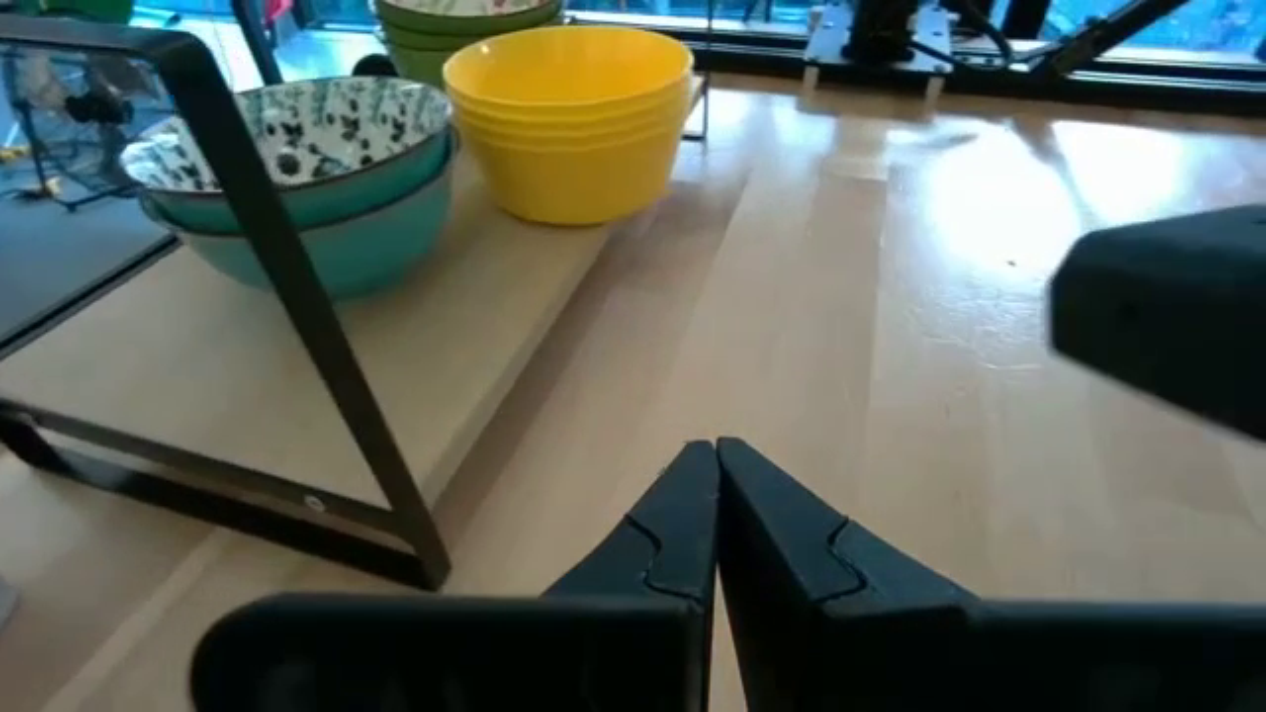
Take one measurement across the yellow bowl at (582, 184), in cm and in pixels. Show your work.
Actual size ≈ 8.8 cm
Edges: (487, 180), (668, 173)
Size in the image = √((668 − 487)² + (180 − 173)²) = 181 px
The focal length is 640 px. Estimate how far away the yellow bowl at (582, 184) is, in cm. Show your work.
Distance from the camera = focal length × actual size / size in the image = 640 × 8.8 / 181 = 31.1 cm
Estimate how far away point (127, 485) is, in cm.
25.5
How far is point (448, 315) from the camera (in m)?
0.266
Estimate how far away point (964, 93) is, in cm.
57.4
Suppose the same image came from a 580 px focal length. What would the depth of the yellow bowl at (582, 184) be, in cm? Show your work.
Distance from the camera = focal length × actual size / size in the image = 580 × 8.8 / 181 = 28.2 cm
